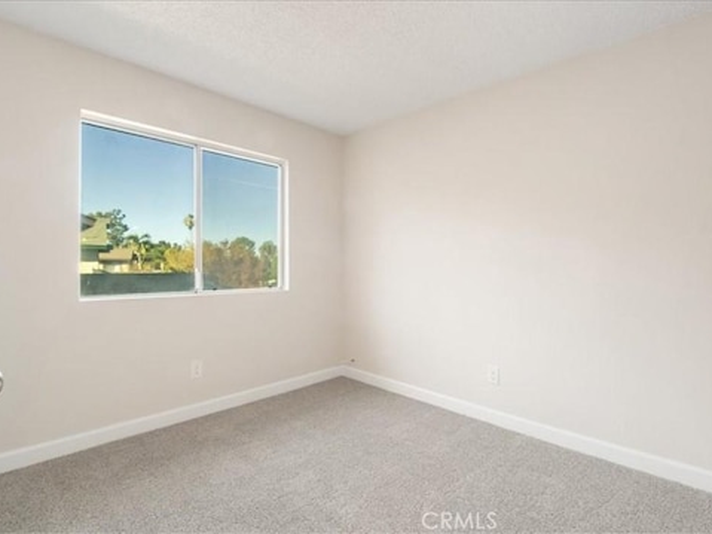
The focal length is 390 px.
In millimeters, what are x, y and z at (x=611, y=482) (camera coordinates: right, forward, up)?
(1332, 1942, -1119)

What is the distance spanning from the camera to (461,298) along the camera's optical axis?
2902mm

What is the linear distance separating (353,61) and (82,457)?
2841mm

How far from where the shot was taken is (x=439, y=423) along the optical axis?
271cm

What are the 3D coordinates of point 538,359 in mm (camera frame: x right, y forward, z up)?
(1203, 2471, -604)

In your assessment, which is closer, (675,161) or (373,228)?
(675,161)

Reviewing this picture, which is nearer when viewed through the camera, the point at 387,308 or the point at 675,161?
the point at 675,161

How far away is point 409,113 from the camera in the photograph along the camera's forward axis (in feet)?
10.6

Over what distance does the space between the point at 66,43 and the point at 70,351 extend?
70.3 inches

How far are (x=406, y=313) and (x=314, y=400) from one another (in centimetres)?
105

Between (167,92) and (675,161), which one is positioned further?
(167,92)

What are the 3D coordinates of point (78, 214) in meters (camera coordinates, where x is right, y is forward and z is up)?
(-1.65, 2.38, 0.31)

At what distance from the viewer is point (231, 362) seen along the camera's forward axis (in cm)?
306

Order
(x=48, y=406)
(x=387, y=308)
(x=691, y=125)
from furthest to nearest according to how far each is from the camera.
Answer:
(x=387, y=308)
(x=48, y=406)
(x=691, y=125)

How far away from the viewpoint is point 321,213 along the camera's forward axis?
3701 millimetres

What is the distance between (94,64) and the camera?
2.42 metres

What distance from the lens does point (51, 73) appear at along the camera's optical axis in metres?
2.26

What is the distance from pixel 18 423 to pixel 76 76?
198 cm

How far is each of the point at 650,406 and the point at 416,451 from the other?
4.32 feet

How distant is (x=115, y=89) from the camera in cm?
249

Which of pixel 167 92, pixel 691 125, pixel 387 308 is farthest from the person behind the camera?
pixel 387 308

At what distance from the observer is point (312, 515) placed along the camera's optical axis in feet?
5.80

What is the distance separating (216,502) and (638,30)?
325 centimetres
